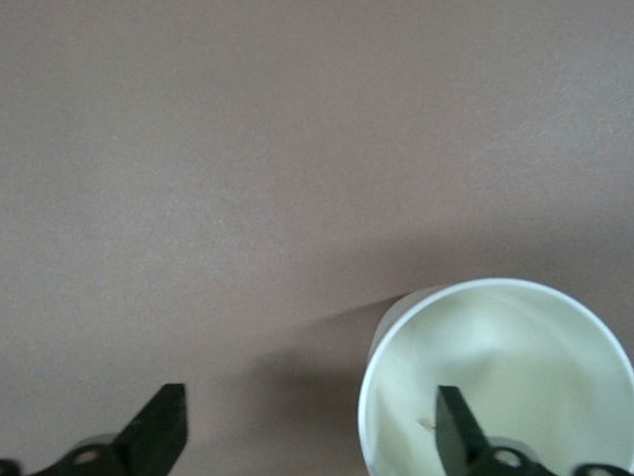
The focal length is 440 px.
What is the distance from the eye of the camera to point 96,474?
103 millimetres

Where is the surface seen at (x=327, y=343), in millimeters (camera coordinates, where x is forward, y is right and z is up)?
(201, 5, -48)

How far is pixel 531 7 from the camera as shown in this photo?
0.652ft

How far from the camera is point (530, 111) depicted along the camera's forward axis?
0.198 m

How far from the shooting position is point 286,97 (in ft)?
0.671

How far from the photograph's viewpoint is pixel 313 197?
203mm

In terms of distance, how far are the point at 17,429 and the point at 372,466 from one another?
0.588ft

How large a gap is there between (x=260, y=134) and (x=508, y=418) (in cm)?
16.3

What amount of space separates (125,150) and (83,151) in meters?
0.020

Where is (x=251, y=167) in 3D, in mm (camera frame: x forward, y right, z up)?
(205, -30, 32)

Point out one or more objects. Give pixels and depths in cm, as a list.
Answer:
- cup (500, 390): 18.4 cm

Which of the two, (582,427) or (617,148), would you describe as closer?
(582,427)

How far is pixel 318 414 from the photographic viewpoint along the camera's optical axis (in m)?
0.201

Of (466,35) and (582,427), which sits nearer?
(582,427)

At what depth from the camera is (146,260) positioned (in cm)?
20.7

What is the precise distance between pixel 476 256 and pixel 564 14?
11.9 centimetres

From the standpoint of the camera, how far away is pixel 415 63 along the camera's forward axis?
0.660 feet

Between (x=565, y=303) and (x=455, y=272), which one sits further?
(x=455, y=272)
